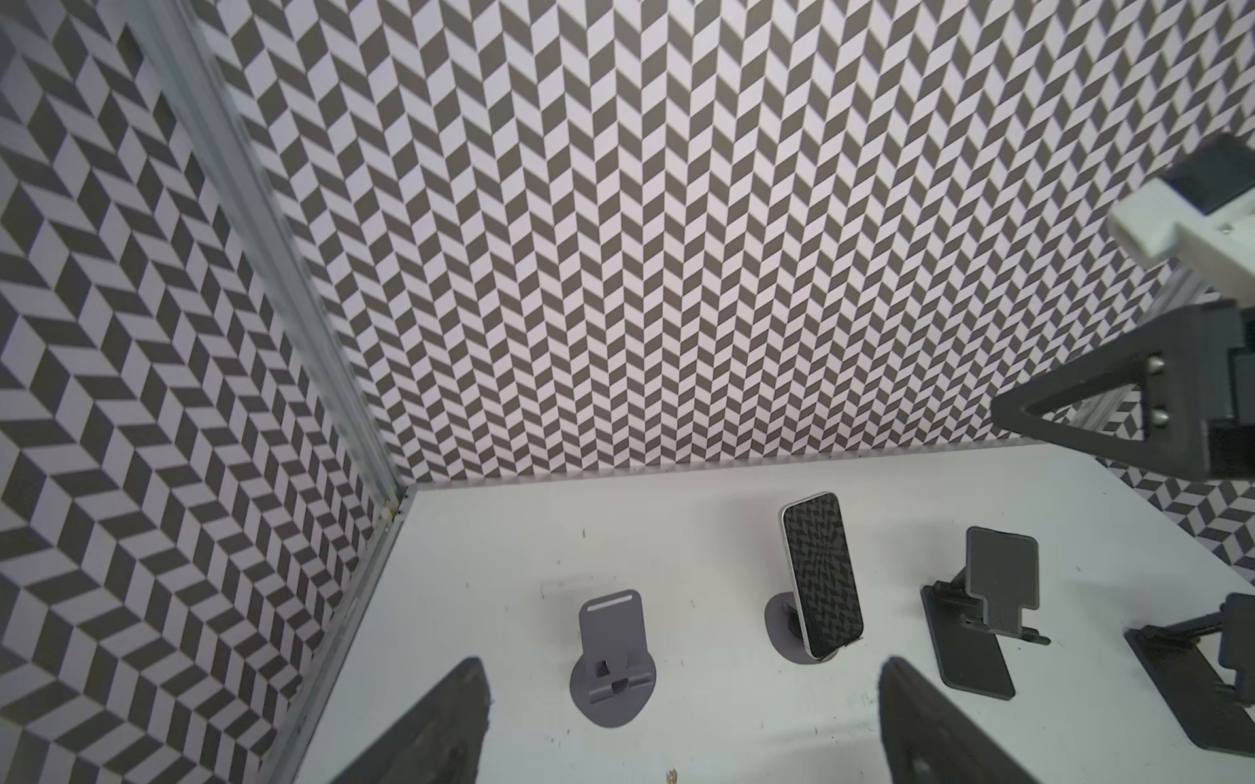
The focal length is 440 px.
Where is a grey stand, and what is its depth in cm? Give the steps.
Location: (616, 673)
Endpoints: (595, 599), (623, 725)
Size in pixels = √((623 - 595)² + (725 - 599)²) = 129 px
Actual size ≈ 12.4 cm
Depth = focal length · actual size / size in pixels = 440 · 12.4 / 129 = 42.3 cm
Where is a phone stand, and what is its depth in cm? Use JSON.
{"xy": [991, 602], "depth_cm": 43.5}
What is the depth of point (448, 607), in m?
0.502
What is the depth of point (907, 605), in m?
0.521
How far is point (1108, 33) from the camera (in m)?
0.438
